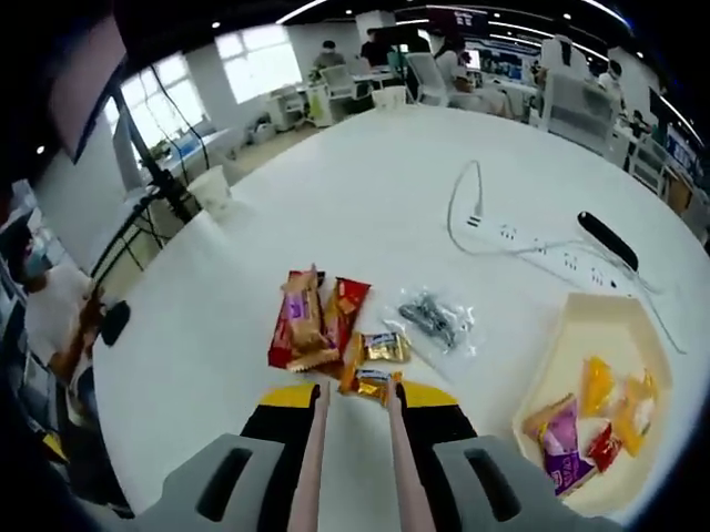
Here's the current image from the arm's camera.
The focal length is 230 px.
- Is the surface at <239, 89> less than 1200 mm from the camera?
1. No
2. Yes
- 1
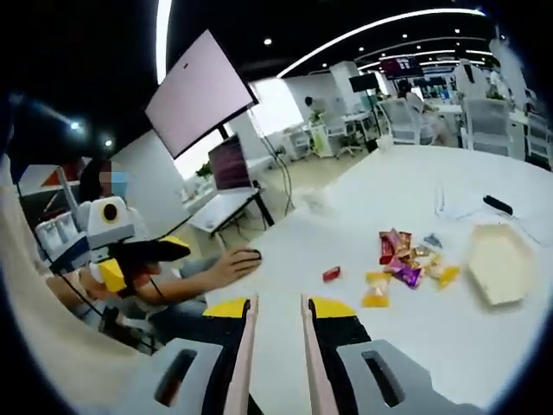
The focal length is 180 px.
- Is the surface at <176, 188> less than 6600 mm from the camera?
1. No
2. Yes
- 2
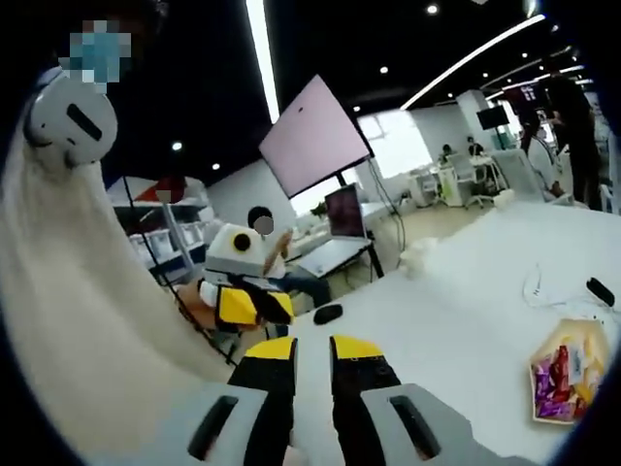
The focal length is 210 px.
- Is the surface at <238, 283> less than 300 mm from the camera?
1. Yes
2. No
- 1
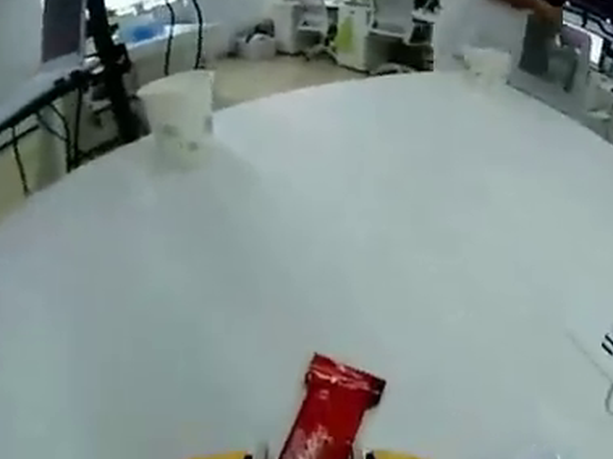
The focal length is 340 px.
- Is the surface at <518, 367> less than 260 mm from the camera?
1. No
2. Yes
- 2
